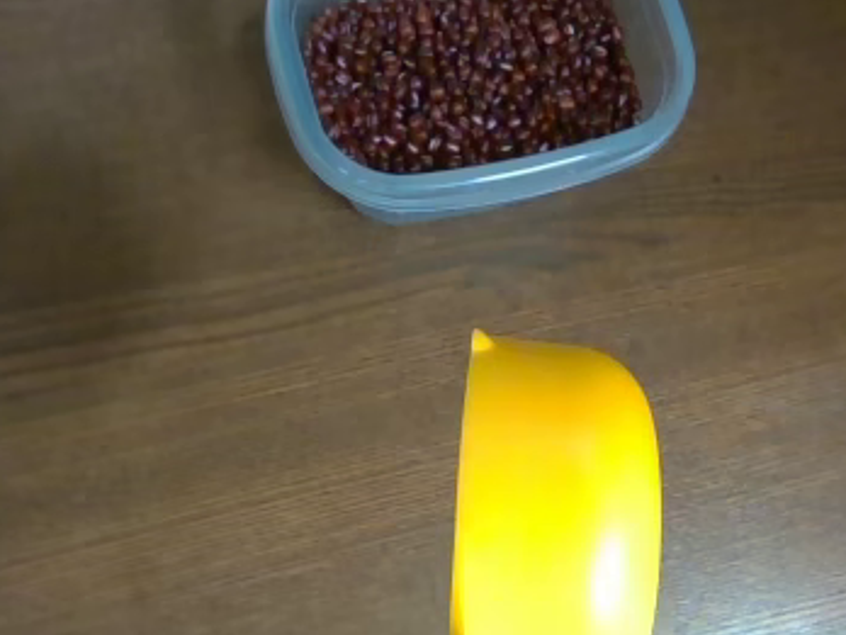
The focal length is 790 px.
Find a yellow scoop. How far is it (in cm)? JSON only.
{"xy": [557, 546], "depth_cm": 9.4}
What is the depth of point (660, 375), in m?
0.367
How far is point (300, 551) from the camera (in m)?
0.334
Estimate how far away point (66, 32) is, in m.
0.353
